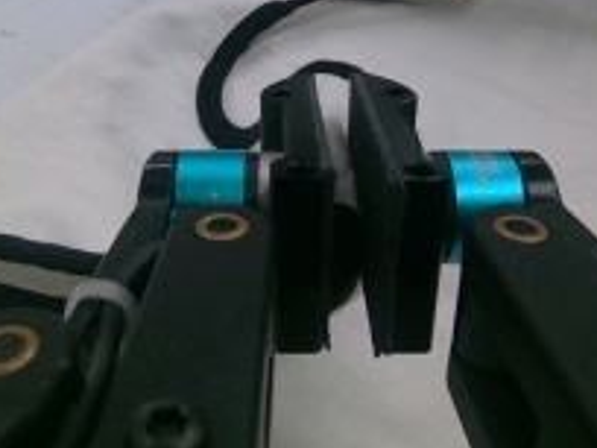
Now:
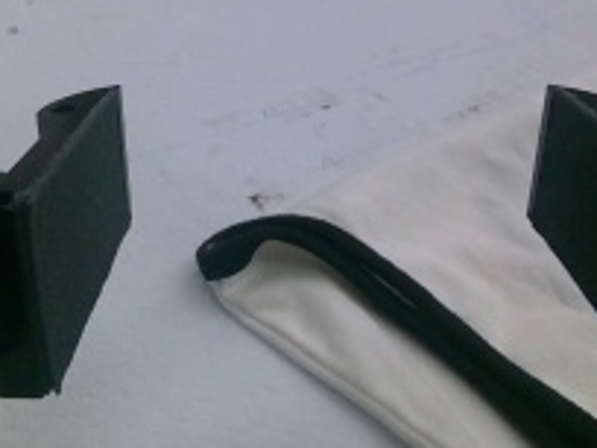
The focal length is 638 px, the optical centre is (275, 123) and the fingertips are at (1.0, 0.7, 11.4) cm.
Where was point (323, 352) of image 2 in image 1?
out of view
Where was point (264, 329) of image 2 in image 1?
out of view
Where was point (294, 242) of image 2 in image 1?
out of view
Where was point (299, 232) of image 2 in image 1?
out of view
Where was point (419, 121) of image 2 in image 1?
[52, 53]
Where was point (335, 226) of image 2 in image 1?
out of view
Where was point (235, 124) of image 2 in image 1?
out of view
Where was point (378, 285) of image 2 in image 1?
out of view
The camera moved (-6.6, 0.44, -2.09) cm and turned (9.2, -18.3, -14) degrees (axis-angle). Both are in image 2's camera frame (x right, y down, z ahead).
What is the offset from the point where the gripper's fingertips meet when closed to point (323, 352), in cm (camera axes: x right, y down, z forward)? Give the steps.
In image 1: out of view, so can't triangulate
Depth ≈ 17.0 cm
Right of the camera = (x − centre x) × depth ÷ focal length = (323 − 275) × 17.0 ÷ 638 = 1.3 cm
Down from the camera = (y − centre y) × depth ÷ focal length = (352 − 123) × 17.0 ÷ 638 = 6.1 cm
From the fingertips = (right, down, depth) − fingertips = (1.3, 6.1, 17.0) − (1.0, 0.7, 11.4) = (0.3, 5.4, 5.6) cm
Between the fingers? no
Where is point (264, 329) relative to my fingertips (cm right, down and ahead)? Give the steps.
In image 1: out of view, so can't triangulate
Depth ≈ 17.4 cm
Right of the camera = (x − centre x) × depth ÷ focal length = (264 − 275) × 17.4 ÷ 638 = -0.3 cm
Down from the camera = (y − centre y) × depth ÷ focal length = (329 − 123) × 17.4 ÷ 638 = 5.6 cm
From the fingertips = (right, down, depth) − fingertips = (-0.3, 5.6, 17.4) − (1.0, 0.7, 11.4) = (-1.3, 4.9, 6.0) cm
Between the fingers? no
